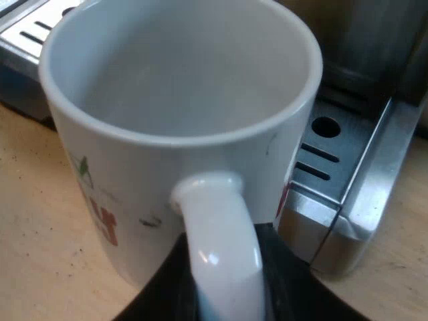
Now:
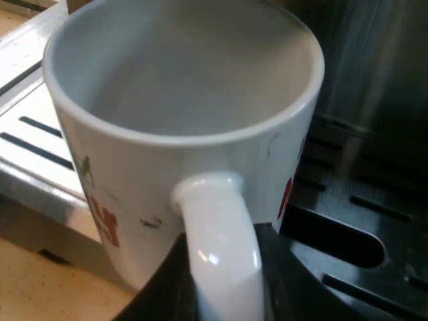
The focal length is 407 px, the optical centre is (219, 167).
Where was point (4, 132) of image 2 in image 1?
[16, 44]
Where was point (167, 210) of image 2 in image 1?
moved
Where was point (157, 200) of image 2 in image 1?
moved
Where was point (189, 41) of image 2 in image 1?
out of view
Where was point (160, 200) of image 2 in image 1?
moved
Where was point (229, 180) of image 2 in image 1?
moved
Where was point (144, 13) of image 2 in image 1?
out of view
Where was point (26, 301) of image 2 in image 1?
[31, 165]
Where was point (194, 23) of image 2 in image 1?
out of view
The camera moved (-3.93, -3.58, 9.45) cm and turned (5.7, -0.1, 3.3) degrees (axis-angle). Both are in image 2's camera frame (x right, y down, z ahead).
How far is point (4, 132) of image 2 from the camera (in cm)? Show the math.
Match in image 1: (16, 44)
Lens distortion: small
Corrected for the turn = (16, 44) rotated by (-5.7, 0.1, -3.3) degrees = (16, 99)
Disparity in y = 99 - 132 = -33 px
Pixels from centre = 99 - 167 = -68 px
Depth = (focal length * move down - pixels from centre * move ahead) / disparity = (407 * (-3.58) - (-68) * 9.45) / (-33) = (-1457.06 - (-642.6)) / (-33) = -814.46 / (-33) = 24.7 cm
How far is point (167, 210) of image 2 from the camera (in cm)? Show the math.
Match in image 1: it moved, so can't triangulate
Depth by eye ≈ 11.9 cm
